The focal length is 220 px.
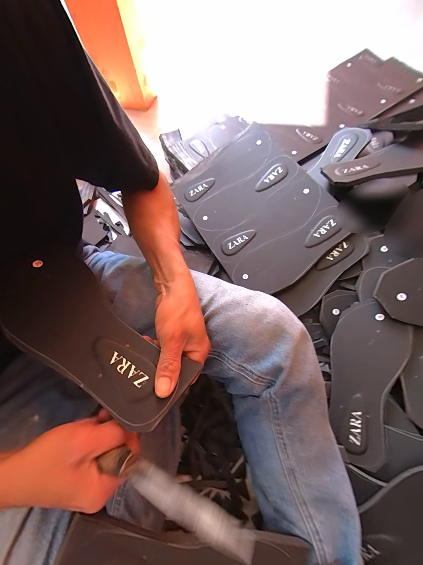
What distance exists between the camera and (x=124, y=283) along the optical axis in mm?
333

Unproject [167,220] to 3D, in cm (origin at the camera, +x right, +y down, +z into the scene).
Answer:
(-6.1, -8.5, 30.8)

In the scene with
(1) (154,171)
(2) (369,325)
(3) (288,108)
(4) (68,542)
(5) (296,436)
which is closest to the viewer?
(4) (68,542)

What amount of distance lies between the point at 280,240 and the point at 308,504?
0.39 metres

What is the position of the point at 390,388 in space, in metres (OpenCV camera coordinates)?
(0.270, 0.161, 0.335)

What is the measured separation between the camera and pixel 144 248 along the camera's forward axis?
311mm

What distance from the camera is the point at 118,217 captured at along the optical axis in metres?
0.64

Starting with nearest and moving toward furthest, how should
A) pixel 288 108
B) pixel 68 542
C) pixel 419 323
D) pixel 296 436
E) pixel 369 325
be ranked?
pixel 68 542 → pixel 296 436 → pixel 419 323 → pixel 369 325 → pixel 288 108

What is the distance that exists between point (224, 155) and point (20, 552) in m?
0.70

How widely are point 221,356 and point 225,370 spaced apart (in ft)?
0.06

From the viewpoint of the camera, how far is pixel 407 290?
0.34 metres

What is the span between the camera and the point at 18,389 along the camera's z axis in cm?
30.7

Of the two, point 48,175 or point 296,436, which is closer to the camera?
point 296,436

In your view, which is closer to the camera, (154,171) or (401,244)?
(154,171)

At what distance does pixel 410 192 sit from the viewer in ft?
1.32

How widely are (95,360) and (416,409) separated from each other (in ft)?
1.44

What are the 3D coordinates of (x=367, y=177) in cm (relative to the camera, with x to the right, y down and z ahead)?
(29.0, -19.5, 41.2)

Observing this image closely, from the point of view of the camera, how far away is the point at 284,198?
47.0 cm

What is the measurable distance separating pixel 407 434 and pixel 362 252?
28.7 cm

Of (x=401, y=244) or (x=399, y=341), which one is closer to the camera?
(x=399, y=341)

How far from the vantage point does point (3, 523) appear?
0.26 m

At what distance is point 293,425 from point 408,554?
219 mm

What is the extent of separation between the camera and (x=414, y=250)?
375 millimetres
